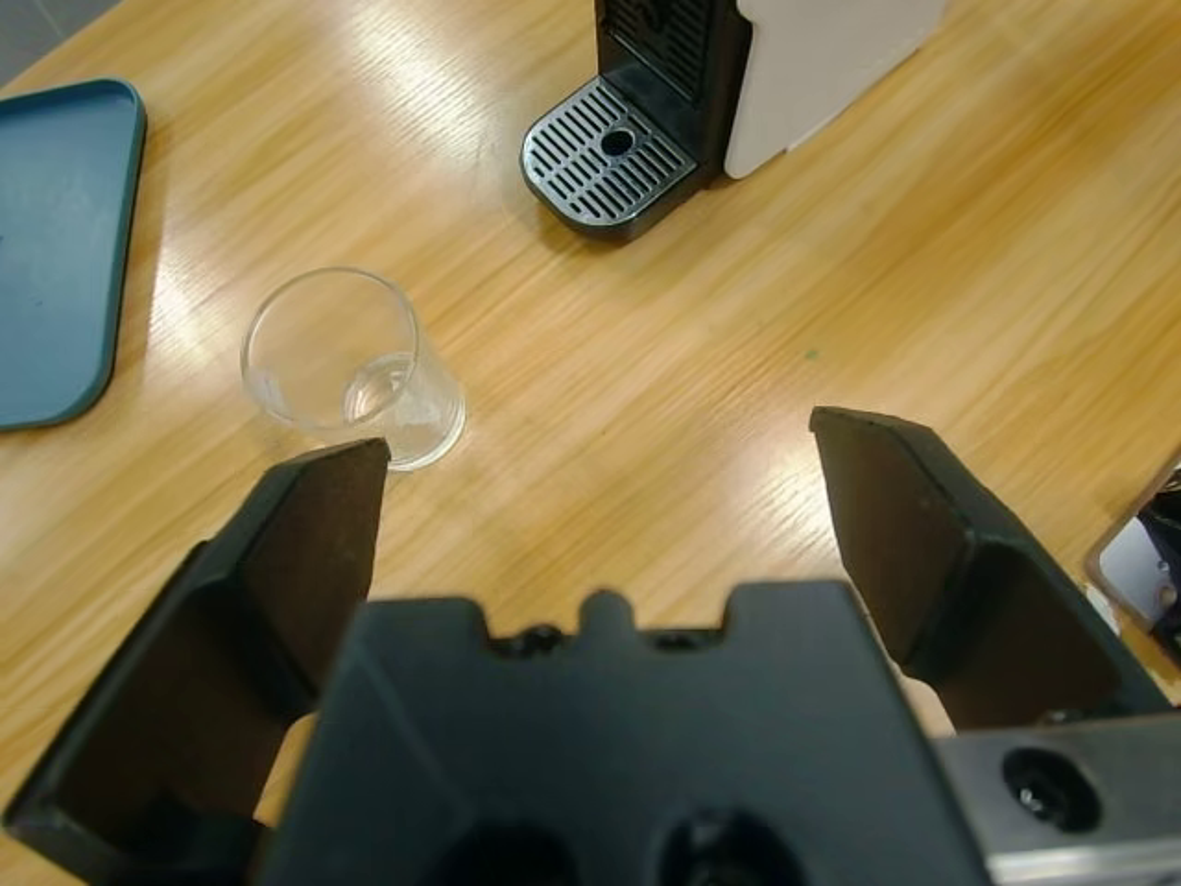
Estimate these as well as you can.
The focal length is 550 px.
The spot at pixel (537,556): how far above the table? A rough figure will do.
0 centimetres
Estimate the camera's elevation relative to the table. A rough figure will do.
29 centimetres
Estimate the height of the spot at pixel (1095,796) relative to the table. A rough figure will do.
23 centimetres
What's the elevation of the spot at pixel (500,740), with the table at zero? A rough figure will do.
24 centimetres
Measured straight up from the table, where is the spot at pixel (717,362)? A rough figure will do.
0 centimetres
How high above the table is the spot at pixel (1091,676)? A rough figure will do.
22 centimetres
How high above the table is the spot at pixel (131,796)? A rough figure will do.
22 centimetres
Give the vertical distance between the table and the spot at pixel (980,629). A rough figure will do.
20 centimetres
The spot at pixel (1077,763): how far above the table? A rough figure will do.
23 centimetres
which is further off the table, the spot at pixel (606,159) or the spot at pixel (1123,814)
the spot at pixel (1123,814)
